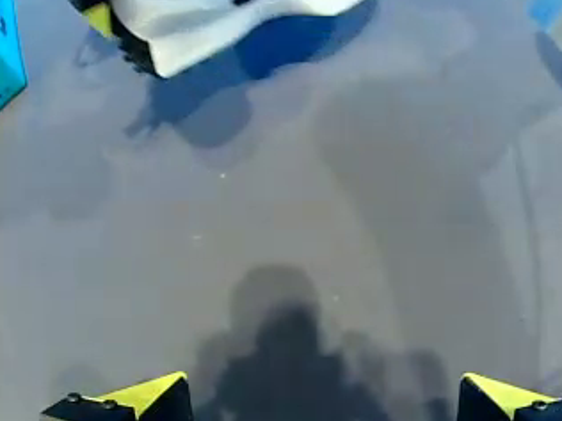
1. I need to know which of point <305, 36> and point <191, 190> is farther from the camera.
Point <305, 36>.
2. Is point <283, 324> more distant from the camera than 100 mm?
Yes.
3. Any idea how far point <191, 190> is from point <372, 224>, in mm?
166 mm.
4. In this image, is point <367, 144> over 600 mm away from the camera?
No.
